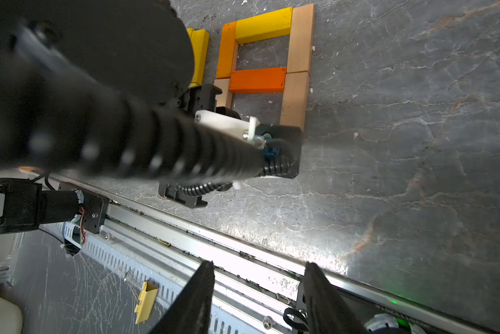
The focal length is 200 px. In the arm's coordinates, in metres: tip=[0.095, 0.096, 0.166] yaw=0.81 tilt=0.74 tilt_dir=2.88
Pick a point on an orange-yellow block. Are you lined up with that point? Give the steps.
Orange-yellow block: pixel (264, 79)
Where the gripper would land, going straight down: (315, 225)
Offset right in the image ≈ -0.060 m
Offset up in the image ≈ 0.183 m
Image right, in the arm's axes = (cos(yaw), sin(yaw)) = (cos(0.81), sin(0.81)) = (0.689, 0.724)
Image up, in the arm's axes = (-sin(yaw), cos(yaw)) = (-0.724, 0.689)
Move = offset right × image right + offset up × image up = -0.060 × (0.689, 0.724) + 0.183 × (-0.724, 0.689) = (-0.174, 0.083) m
Goal = tip + move = (0.095, 0.096) + (-0.174, 0.083) = (-0.079, 0.179) m
Length of the move = √((-0.174)² + 0.083²) = 0.193 m
Lined up (within 0.02 m)? 0.193 ≥ 0.02, so no
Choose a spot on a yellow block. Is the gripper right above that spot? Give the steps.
Yellow block: pixel (266, 26)
Where the gripper would land, going straight down: (315, 225)
Offset right in the image ≈ -0.057 m
Offset up in the image ≈ 0.261 m
Image right, in the arm's axes = (cos(yaw), sin(yaw)) = (cos(0.81), sin(0.81)) = (0.689, 0.724)
Image up, in the arm's axes = (-sin(yaw), cos(yaw)) = (-0.724, 0.689)
Move = offset right × image right + offset up × image up = -0.057 × (0.689, 0.724) + 0.261 × (-0.724, 0.689) = (-0.228, 0.139) m
Goal = tip + move = (0.095, 0.096) + (-0.228, 0.139) = (-0.133, 0.235) m
Length of the move = √((-0.228)² + 0.139²) = 0.267 m
Lined up (within 0.02 m)? 0.267 ≥ 0.02, so no
